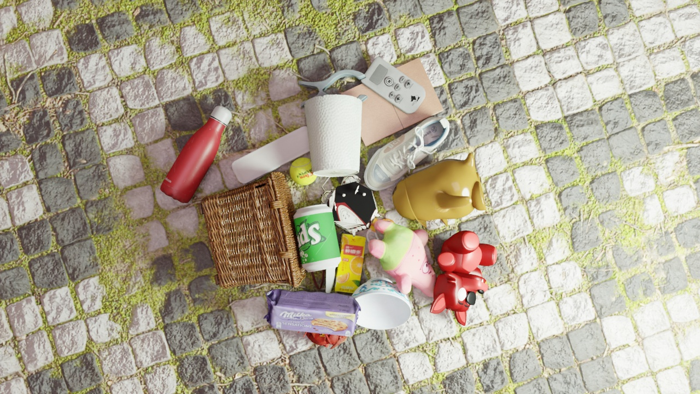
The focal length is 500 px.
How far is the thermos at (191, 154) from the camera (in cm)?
116.1
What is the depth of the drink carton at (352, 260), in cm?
118.6
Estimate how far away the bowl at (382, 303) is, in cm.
114.6
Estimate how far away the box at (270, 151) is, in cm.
119.0
